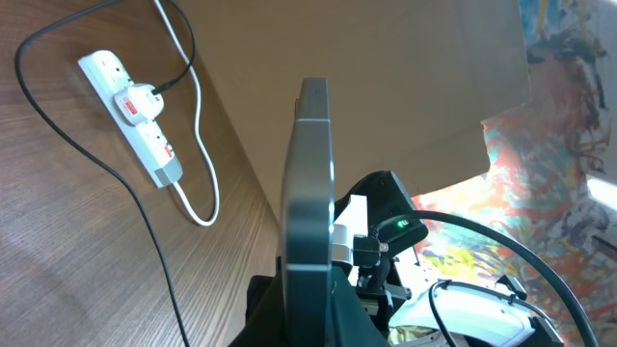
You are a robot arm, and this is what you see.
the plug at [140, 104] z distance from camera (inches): 16.1
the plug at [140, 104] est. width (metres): 0.046
